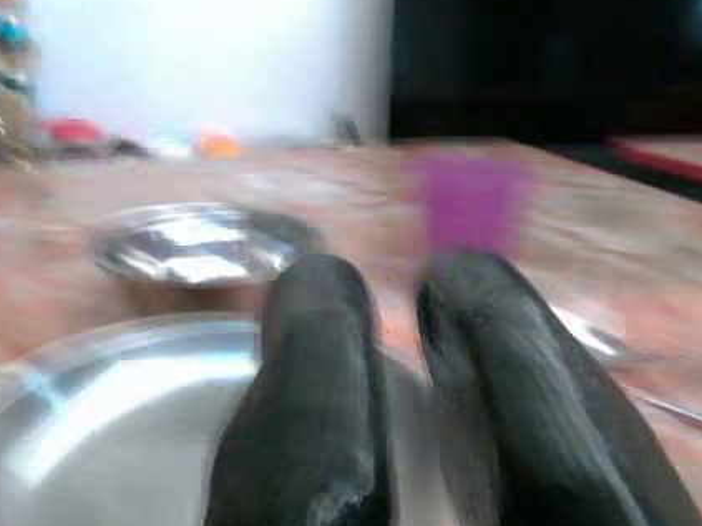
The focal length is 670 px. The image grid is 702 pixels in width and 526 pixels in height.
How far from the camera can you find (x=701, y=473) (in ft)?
0.968

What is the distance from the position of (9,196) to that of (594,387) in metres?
0.860

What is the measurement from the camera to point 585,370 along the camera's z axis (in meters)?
0.069

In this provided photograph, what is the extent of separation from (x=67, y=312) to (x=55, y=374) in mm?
156

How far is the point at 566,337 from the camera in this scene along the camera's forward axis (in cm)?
7.4

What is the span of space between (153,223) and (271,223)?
0.081 m

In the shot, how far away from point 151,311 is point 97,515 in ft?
0.476

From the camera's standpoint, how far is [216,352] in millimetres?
329

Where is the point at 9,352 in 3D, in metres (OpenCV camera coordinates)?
(-0.203, 0.053, 0.382)

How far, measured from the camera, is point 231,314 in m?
0.363

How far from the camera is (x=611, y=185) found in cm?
89.1

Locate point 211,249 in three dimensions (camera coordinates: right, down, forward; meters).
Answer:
(-0.097, -0.009, 0.461)

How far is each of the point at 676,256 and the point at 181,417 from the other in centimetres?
48.3

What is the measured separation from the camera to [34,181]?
880 millimetres

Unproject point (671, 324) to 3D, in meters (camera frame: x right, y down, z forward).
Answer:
(0.215, 0.042, 0.463)

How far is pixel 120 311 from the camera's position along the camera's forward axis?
0.449 meters

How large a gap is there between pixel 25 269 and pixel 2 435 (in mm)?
298

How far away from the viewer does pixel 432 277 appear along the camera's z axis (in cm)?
9.3
